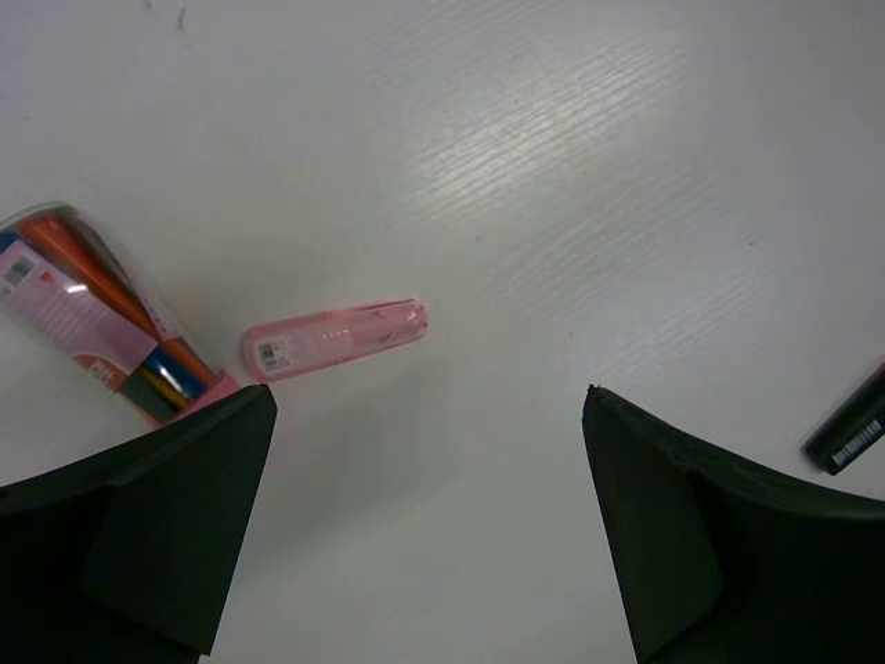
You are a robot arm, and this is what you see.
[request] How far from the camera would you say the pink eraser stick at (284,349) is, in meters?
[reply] 0.246 m or so.
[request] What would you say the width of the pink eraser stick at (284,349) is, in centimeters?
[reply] Close to 2.4 cm.
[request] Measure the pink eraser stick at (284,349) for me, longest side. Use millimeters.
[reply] About 85 mm.
